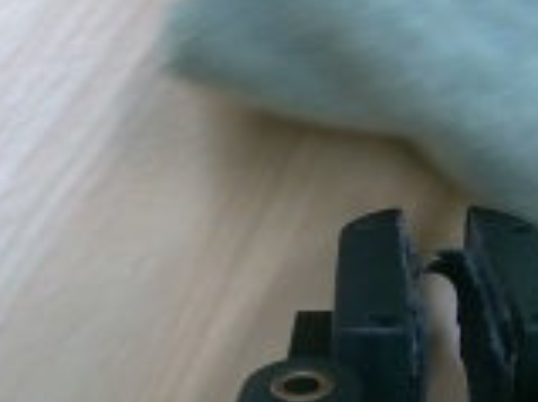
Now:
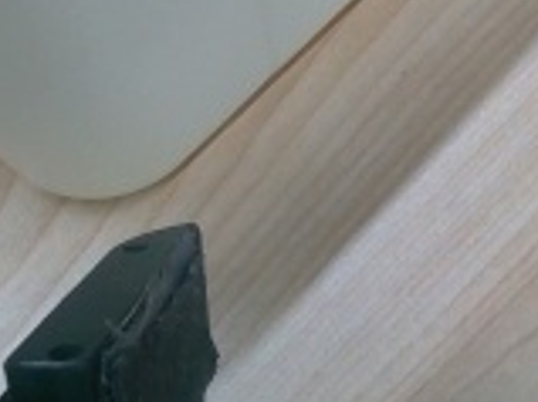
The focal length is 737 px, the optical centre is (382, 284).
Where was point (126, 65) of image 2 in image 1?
out of view
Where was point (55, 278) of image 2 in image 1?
out of view
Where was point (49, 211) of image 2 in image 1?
out of view
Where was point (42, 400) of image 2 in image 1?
on the gripper
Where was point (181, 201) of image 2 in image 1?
out of view
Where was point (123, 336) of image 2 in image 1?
on the gripper
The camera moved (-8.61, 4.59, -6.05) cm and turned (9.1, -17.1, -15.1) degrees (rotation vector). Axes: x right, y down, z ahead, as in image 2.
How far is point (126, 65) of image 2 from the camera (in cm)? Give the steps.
In image 1: out of view, so can't triangulate
Estimated depth ~ 13.2 cm
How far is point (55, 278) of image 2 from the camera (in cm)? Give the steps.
In image 1: out of view, so can't triangulate
Estimated depth ~ 16.2 cm
